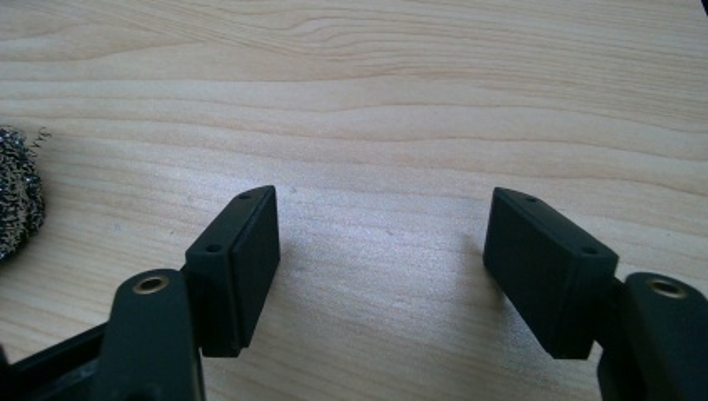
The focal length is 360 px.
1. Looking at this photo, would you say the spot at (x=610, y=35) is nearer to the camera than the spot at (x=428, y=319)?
no
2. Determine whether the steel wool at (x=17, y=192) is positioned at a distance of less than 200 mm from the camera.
yes
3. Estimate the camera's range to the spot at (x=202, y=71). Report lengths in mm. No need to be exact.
143 mm
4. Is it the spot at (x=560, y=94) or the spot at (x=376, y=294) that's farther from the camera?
the spot at (x=560, y=94)
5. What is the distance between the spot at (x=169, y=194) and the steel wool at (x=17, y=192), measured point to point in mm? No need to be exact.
38 mm
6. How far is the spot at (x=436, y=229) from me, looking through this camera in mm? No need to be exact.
111 mm
